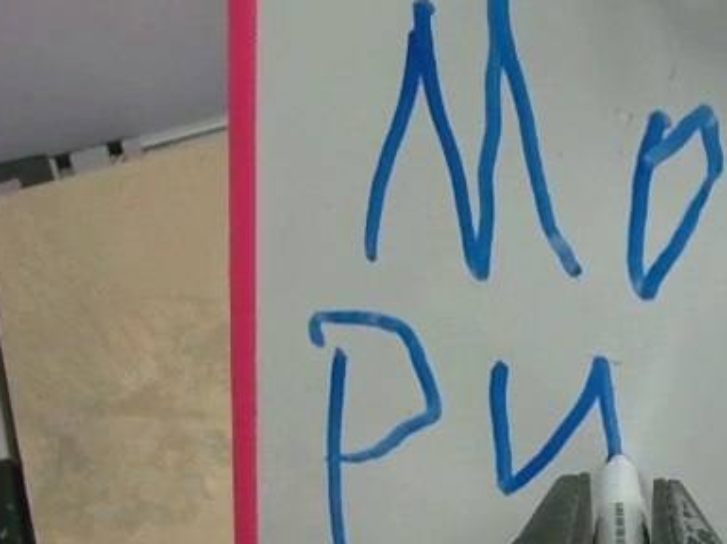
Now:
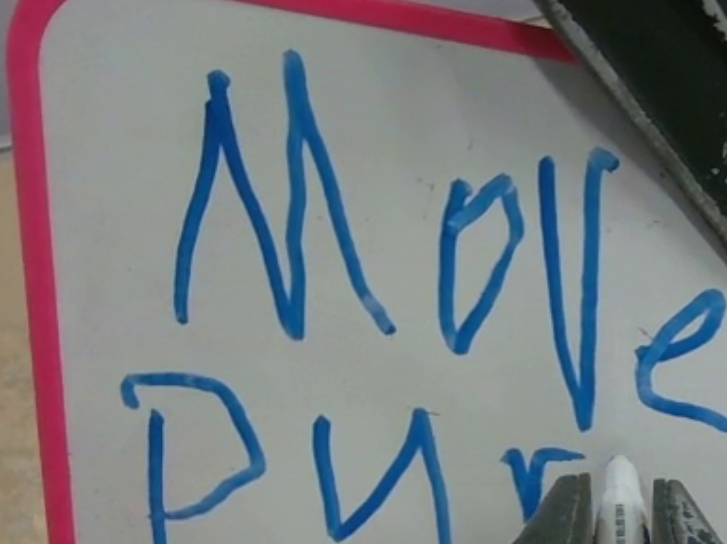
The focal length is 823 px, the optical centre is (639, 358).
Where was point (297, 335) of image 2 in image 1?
[482, 275]
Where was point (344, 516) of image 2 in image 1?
[516, 468]
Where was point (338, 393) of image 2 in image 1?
[519, 338]
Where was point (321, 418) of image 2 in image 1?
[500, 363]
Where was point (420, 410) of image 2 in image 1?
[600, 359]
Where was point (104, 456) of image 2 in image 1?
[288, 394]
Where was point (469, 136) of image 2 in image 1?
[671, 65]
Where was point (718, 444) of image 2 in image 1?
out of view
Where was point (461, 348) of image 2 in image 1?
[648, 293]
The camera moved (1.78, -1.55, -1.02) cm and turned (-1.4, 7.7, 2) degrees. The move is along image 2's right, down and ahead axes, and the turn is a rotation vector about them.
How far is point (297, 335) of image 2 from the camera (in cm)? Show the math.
In image 1: (482, 275)
Lens distortion: small
Without the rotation = (482, 275) rotated by (1.4, -7.7, -2) degrees = (360, 259)
Shift in y = 259 − 335 = -76 px
Pixels from centre = 259 − 358 = -99 px
Depth = (focal length × move down − pixels from centre × move ahead) ÷ shift = (823 × (-1.55) − (-99) × (-1.02)) ÷ (-76) = (-1275.65 − 100.98) ÷ (-76) = -1376.63 ÷ (-76) = 18.1 cm
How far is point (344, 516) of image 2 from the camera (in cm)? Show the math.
In image 1: (516, 468)
Lens distortion: small
Without the rotation = (516, 468) rotated by (1.4, -7.7, -2) degrees = (404, 457)
Shift in x = 404 − 344 = 60 px
Pixels from centre = 404 − 639 = -235 px
Depth = (focal length × move right − pixels from centre × move ahead) ÷ shift = (823 × 1.78 − (-235) × (-1.02)) ÷ 60 = (1464.94 − 239.7) ÷ 60 = 1225.24 ÷ 60 = 20.4 cm
